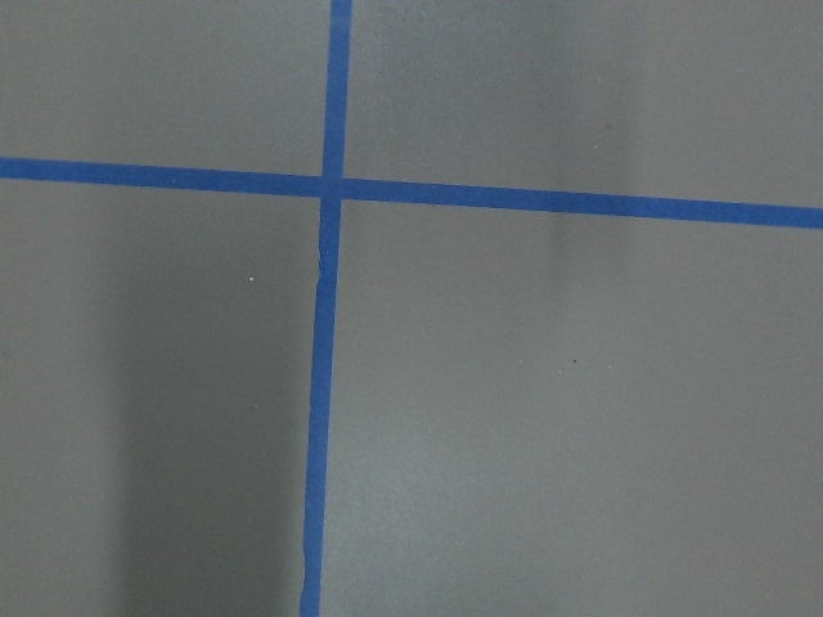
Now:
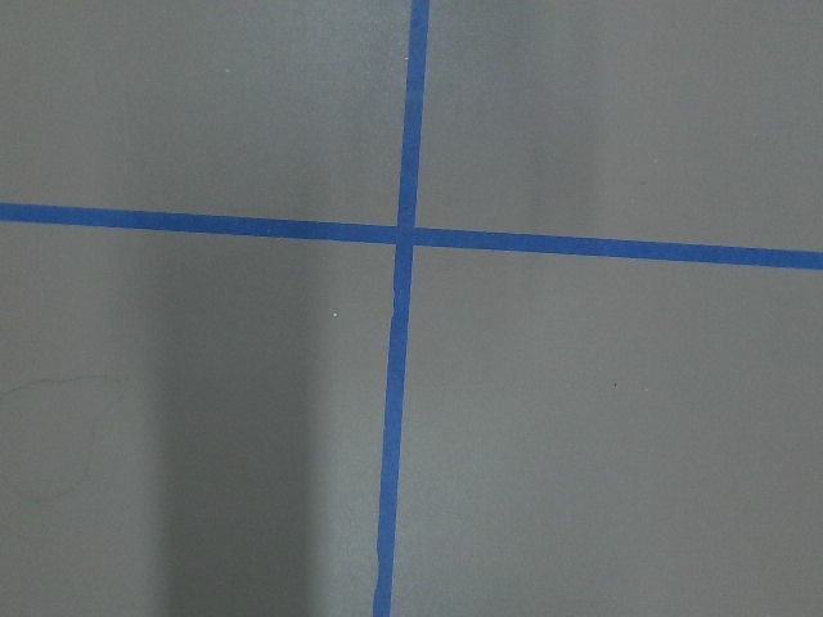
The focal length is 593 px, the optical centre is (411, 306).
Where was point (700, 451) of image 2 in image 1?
[672, 437]
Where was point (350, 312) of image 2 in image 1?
[268, 277]
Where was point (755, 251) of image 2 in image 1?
[739, 206]
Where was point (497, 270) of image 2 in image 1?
[438, 228]
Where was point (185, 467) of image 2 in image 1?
[83, 453]
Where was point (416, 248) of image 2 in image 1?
[343, 202]
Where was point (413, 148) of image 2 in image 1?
[340, 84]
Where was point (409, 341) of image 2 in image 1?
[337, 310]
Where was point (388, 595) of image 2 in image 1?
[316, 598]
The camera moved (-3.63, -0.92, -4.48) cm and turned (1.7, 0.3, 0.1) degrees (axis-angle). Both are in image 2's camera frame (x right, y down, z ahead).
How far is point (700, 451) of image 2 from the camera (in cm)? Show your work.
Same point in image 1: (672, 437)
Lens distortion: small
Without the rotation = (672, 437) rotated by (-1.7, -0.3, -0.1) degrees = (670, 455)
Parallax in x = 670 - 700 = -30 px
Pixels from centre = 670 - 411 = 259 px
Depth = (focal length * move right - pixels from centre * move ahead) / parallax = (593 * (-3.63) - 259 * (-4.48)) / (-30) = (-2152.59 - (-1160.32)) / (-30) = -992.27 / (-30) = 33.1 cm
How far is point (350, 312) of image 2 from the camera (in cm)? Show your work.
Same point in image 1: (268, 277)
Lens distortion: small
Without the rotation = (268, 277) rotated by (-1.7, -0.3, -0.1) degrees = (265, 295)
Parallax in x = 265 - 350 = -85 px
Pixels from centre = 265 - 411 = -146 px
Depth = (focal length * move right - pixels from centre * move ahead) / parallax = (593 * (-3.63) - (-146) * (-4.48)) / (-85) = (-2152.59 - 654.08) / (-85) = -2806.67 / (-85) = 33.0 cm
